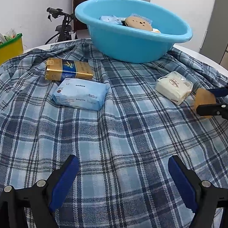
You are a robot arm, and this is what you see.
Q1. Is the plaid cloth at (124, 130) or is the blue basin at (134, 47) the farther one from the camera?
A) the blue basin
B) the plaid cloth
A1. A) the blue basin

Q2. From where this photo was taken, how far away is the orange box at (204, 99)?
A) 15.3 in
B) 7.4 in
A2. B) 7.4 in

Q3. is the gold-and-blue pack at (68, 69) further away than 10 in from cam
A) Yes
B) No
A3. B) No

